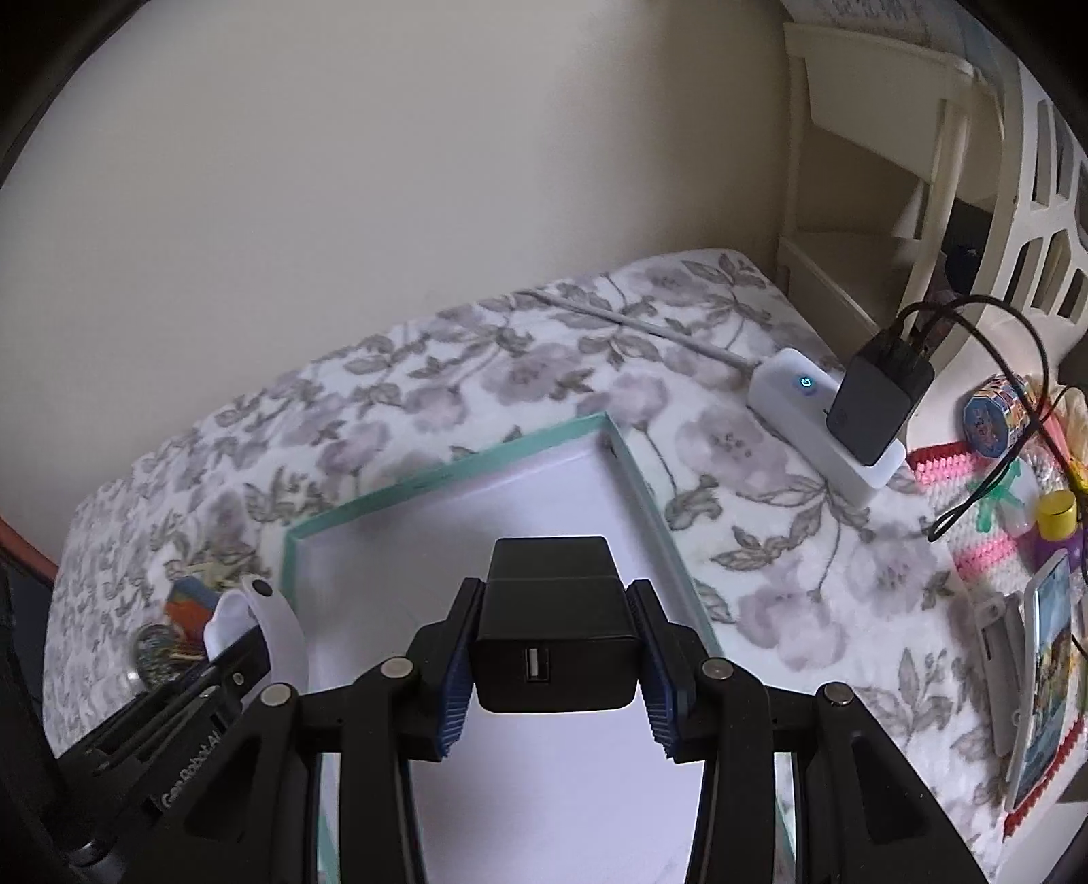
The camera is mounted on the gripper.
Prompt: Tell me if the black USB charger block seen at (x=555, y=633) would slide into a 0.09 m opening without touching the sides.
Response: yes

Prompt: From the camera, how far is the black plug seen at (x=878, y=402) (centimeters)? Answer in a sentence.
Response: Seen from the camera, the black plug seen at (x=878, y=402) lies at a depth of 16.4 cm.

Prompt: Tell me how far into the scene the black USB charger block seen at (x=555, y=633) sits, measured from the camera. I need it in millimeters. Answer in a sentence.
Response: Seen from the camera, the black USB charger block seen at (x=555, y=633) lies at a depth of 92 mm.

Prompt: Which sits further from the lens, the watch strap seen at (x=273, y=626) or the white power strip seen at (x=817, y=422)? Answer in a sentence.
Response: Between the white power strip seen at (x=817, y=422) and the watch strap seen at (x=273, y=626), the one lying at greater depth is the white power strip.

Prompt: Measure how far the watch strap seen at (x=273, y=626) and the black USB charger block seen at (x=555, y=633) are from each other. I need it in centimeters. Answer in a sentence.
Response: In the real scene, the watch strap seen at (x=273, y=626) and the black USB charger block seen at (x=555, y=633) are separated by 12.1 cm, point to point.

